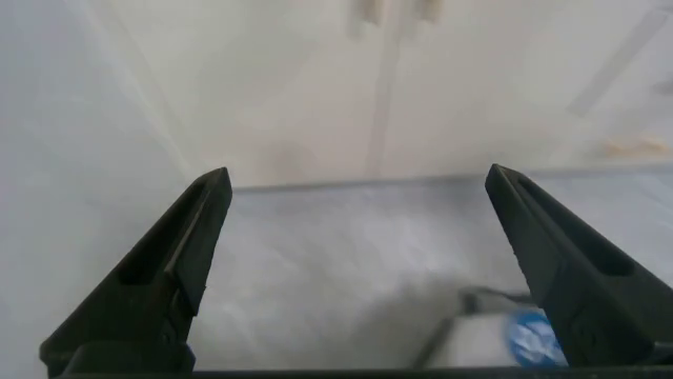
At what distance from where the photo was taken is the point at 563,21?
0.532 metres

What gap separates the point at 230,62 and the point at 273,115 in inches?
5.31

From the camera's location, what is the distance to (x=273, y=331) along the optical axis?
2.667 feet

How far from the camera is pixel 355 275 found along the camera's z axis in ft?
2.873

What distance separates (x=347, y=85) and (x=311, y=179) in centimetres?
30.6

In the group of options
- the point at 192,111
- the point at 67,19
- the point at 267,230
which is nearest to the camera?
the point at 67,19

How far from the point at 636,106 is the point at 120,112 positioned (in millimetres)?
1005

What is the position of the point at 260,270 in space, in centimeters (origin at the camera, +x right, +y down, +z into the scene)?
(-19.4, 19.1, 88.6)

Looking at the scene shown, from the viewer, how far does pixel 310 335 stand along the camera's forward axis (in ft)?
2.643

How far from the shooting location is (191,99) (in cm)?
62.3

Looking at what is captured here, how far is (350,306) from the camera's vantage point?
0.836 m

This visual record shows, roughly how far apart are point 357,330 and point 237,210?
0.460m

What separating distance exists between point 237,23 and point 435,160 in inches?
21.07

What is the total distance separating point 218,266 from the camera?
35.04 inches

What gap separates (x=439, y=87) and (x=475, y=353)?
46.4cm

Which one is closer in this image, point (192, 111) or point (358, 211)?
point (192, 111)

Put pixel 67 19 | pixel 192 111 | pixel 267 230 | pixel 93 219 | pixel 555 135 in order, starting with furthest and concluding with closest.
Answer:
pixel 267 230, pixel 555 135, pixel 192 111, pixel 93 219, pixel 67 19

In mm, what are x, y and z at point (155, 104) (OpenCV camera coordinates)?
(-327, -165, 619)

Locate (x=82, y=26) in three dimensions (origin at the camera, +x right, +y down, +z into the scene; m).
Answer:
(-0.319, -0.213, 0.428)

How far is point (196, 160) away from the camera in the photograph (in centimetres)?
76.3

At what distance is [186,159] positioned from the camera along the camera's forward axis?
2.462 ft

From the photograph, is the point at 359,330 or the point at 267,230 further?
the point at 267,230

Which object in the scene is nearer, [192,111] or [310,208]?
[192,111]
